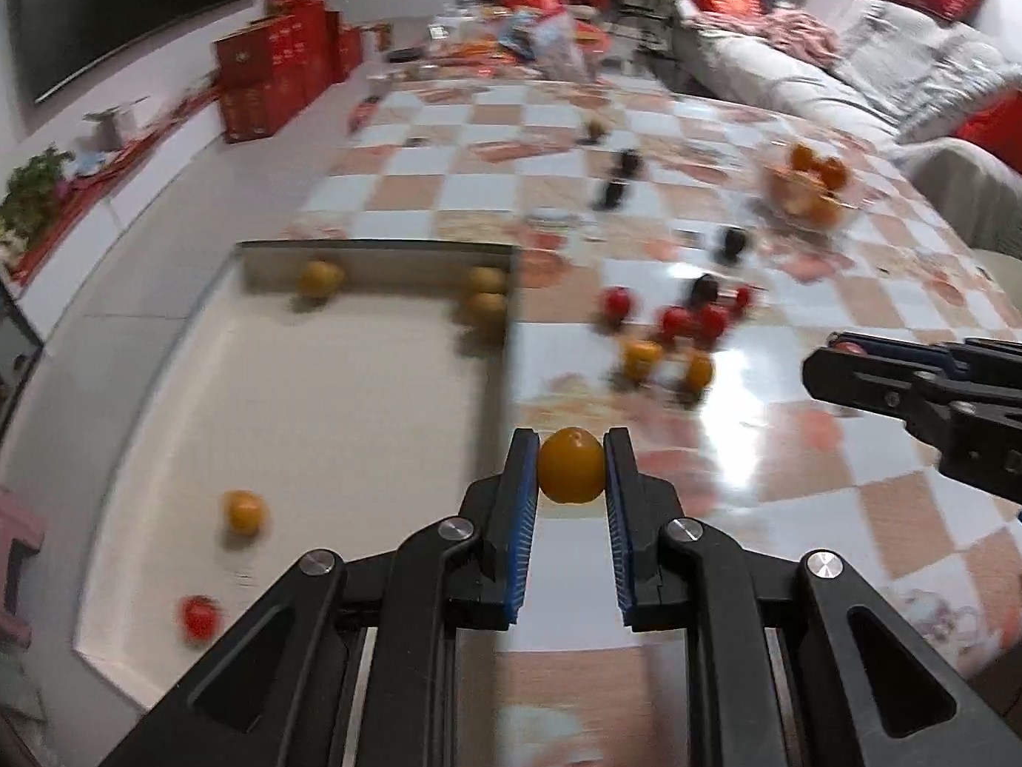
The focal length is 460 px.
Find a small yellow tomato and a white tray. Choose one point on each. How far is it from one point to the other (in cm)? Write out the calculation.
Small yellow tomato: pixel (572, 463), depth ≈ 11.0 cm
White tray: pixel (346, 412), depth ≈ 21.3 cm
Difference in the image plane ≈ 11.7 cm
Depth difference = 21.3 − 11.0 = 10.3 cm
Straight-line distance = √(difference in the image plane² + depth difference²) = √(11.7² + 10.3²) = 15.6 cm
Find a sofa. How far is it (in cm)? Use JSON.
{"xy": [901, 64], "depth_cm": 124.7}
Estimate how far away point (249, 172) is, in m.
1.44
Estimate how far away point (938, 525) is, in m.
0.19
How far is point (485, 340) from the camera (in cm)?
25.7
